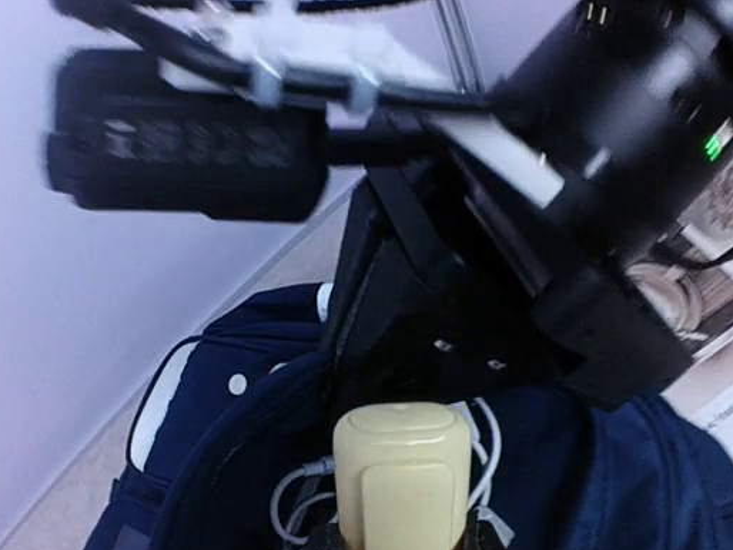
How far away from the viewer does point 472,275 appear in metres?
0.10

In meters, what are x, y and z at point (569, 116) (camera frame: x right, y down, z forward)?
(0.040, -0.032, 0.092)

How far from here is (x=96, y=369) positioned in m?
0.49

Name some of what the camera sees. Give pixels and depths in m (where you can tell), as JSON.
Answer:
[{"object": "cream block", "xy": [398, 510], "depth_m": 0.076}, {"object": "white cable", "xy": [496, 442]}]

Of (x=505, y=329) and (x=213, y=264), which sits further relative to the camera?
(x=213, y=264)

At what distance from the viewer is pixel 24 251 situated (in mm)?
409

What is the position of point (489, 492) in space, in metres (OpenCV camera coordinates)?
(0.054, 0.095, 0.203)

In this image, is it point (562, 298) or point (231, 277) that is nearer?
point (562, 298)

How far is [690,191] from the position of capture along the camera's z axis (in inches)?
3.73

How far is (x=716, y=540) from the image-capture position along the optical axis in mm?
147

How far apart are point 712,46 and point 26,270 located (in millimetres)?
526

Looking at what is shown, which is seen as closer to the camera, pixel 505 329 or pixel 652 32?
pixel 652 32

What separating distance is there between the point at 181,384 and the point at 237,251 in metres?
0.24

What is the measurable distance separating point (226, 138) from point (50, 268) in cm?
44.5

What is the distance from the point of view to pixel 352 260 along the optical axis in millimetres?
123

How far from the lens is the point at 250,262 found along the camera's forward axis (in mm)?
588

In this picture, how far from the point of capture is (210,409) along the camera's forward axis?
1.098 feet

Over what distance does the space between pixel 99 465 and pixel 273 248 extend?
1.056 feet
